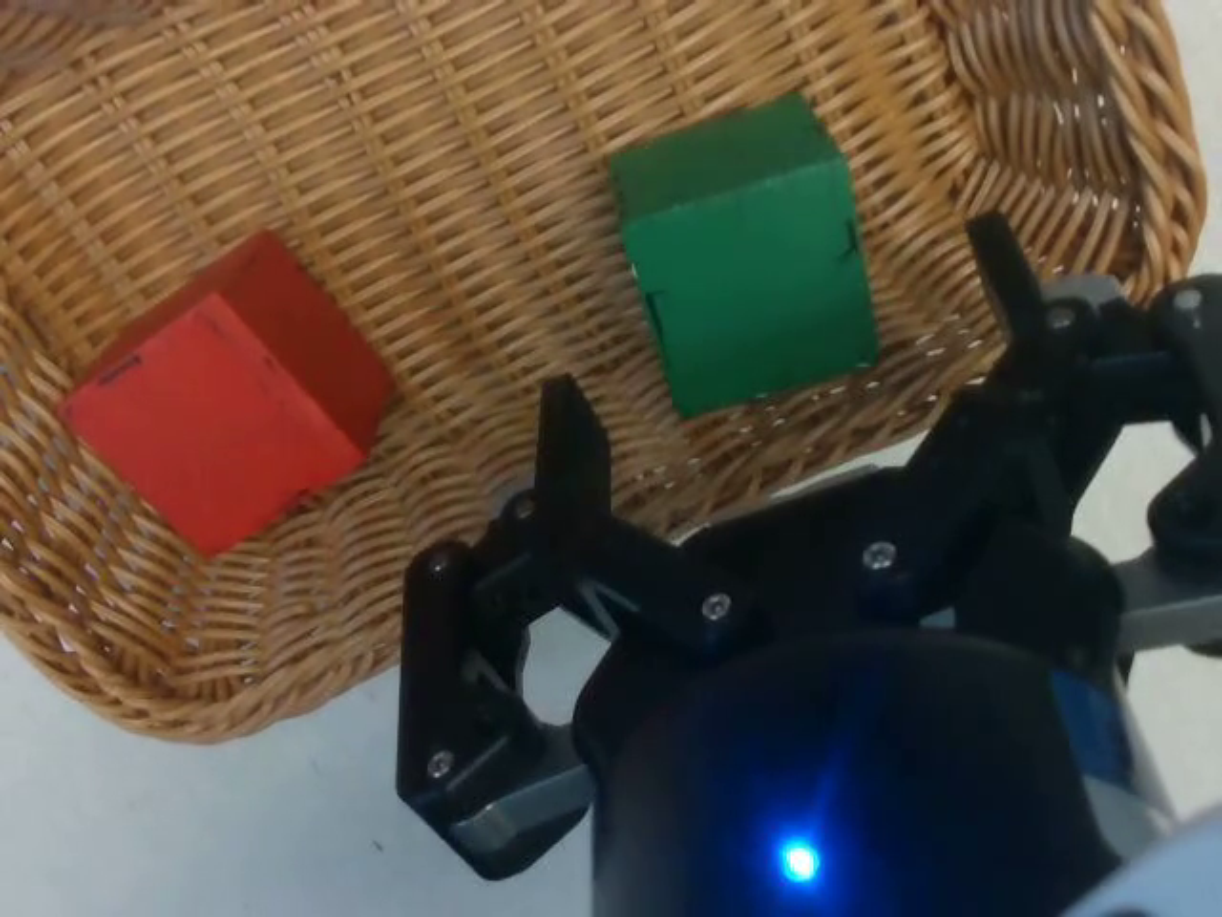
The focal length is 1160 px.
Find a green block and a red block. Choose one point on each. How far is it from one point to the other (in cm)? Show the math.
Green block: at (749, 255), depth ≈ 25.2 cm
Red block: at (231, 392), depth ≈ 25.8 cm
Gap in the image plane ≈ 11.7 cm
Depth gap = 25.8 − 25.2 = 0.6 cm
Distance = √(gap in the image plane² + depth gap²) = √(11.7² + 0.6²) = 11.7 cm
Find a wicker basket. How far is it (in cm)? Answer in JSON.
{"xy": [380, 117], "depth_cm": 28.6}
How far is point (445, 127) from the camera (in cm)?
28.8
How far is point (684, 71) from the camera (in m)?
0.286
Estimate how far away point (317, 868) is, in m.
0.427
